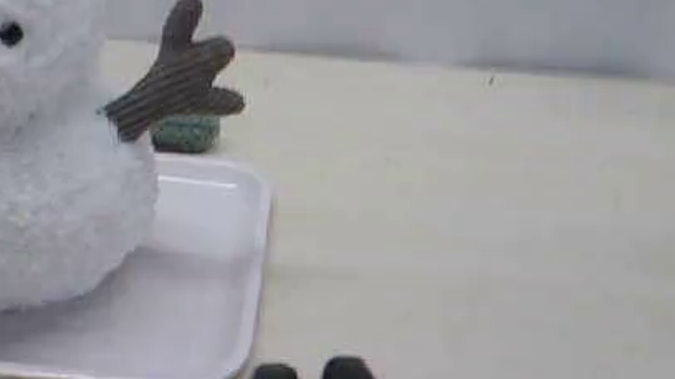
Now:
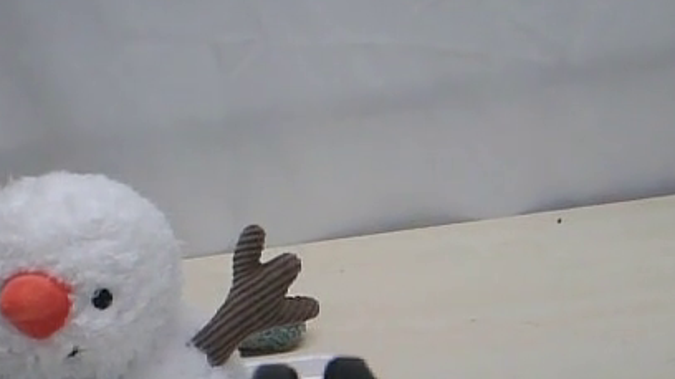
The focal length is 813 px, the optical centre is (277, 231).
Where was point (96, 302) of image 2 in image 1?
[3, 36]
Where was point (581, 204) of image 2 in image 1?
[516, 69]
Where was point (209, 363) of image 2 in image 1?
[118, 136]
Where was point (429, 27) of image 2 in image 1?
out of view
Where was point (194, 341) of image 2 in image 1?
[106, 110]
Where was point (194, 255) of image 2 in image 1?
[112, 38]
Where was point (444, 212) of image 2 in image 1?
[381, 48]
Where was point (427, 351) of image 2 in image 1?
[338, 179]
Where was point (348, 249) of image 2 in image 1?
[276, 65]
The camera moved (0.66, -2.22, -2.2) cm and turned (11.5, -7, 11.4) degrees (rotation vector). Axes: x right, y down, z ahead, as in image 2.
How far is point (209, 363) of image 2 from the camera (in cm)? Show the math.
Match in image 1: (118, 136)
Lens distortion: small
Without the rotation = (118, 136) rotated by (-11.5, 7, -11.4) degrees = (220, 322)
Parallax in y = 322 − 363 = -41 px
Pixels from centre = 322 − 231 = 91 px
Depth = (focal length × move down − pixels from centre × move ahead) / parallax = (813 × (-2.22) − 91 × (-2.2)) / (-41) = (-1804.86 − (-200.2)) / (-41) = -1604.66 / (-41) = 39.1 cm
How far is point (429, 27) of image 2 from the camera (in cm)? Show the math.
Match in image 1: out of view, so can't triangulate
Depth ≈ 64.1 cm
